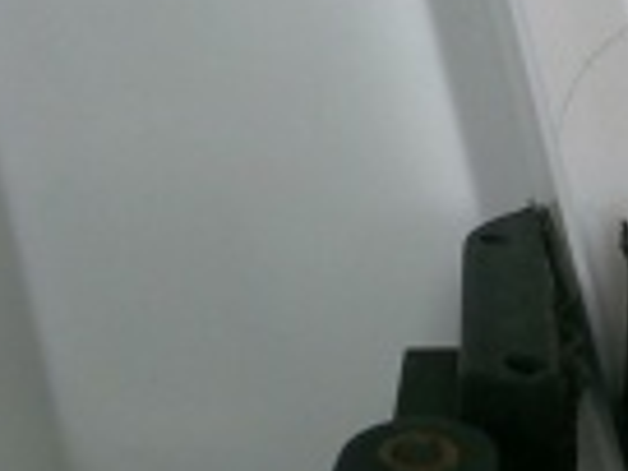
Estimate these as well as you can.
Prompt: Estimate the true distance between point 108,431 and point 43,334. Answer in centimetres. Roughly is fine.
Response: 1

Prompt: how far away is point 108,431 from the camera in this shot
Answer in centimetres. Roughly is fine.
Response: 11

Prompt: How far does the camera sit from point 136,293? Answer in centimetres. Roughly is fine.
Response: 11

